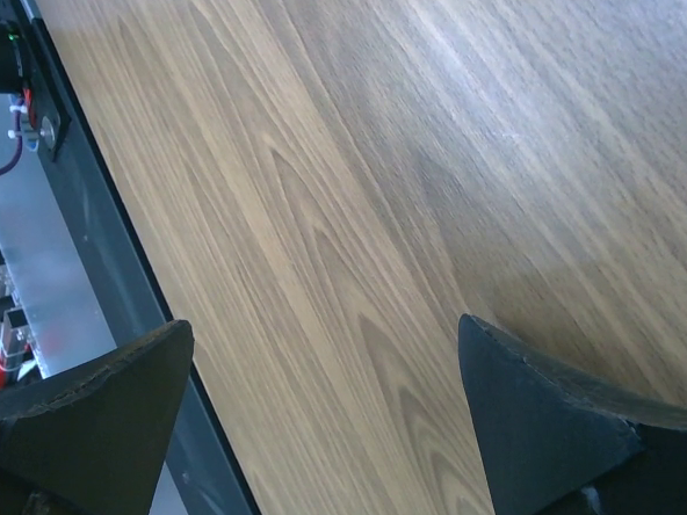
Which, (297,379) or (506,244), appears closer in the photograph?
(506,244)

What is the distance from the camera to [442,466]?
19.1 centimetres

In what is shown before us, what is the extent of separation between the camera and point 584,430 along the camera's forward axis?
72 millimetres

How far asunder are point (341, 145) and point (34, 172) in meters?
0.494

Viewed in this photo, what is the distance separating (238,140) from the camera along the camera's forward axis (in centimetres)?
23.9

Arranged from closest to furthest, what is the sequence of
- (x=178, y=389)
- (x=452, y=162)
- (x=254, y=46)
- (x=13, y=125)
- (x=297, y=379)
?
1. (x=178, y=389)
2. (x=452, y=162)
3. (x=254, y=46)
4. (x=297, y=379)
5. (x=13, y=125)

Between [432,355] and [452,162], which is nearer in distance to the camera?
[452,162]

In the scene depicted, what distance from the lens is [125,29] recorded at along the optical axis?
29.8cm

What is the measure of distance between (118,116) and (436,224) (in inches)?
10.88

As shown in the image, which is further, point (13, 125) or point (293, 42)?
point (13, 125)

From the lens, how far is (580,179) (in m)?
0.131

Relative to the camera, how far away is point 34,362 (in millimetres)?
925

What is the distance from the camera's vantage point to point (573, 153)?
0.131 metres

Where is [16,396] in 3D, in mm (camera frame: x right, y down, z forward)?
(-62, 26, 85)

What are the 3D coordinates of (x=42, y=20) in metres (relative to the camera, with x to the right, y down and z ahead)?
(-0.274, -0.216, 0.417)

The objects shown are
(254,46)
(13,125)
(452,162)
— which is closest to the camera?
(452,162)

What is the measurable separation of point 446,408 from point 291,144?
0.133 meters

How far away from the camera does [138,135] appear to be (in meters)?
0.320

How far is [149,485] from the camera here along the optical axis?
0.113m

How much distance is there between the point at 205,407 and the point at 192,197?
164 millimetres

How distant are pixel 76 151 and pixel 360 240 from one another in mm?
346

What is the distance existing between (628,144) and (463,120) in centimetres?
4.9

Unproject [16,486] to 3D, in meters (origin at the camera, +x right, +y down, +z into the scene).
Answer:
(-0.049, 0.035, 0.067)
